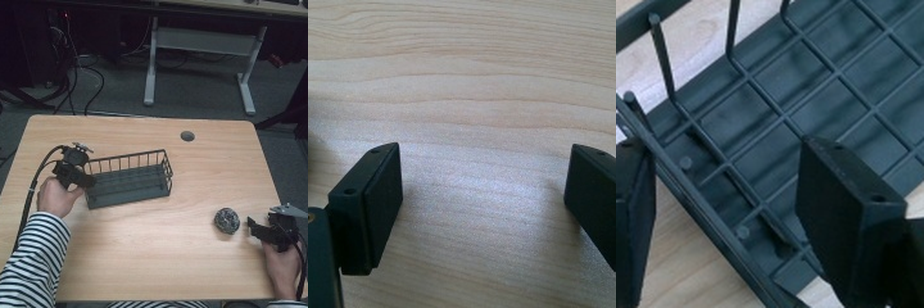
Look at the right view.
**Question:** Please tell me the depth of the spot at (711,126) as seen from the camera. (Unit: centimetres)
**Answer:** 18.6 centimetres

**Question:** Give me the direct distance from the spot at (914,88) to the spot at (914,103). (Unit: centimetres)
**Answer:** 0.7 centimetres

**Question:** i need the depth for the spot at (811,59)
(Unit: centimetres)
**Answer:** 20.1 centimetres

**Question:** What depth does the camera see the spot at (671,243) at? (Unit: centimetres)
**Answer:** 17.6 centimetres

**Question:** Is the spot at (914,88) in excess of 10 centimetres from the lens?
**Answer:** Yep

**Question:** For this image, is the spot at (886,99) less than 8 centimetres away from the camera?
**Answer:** Nope

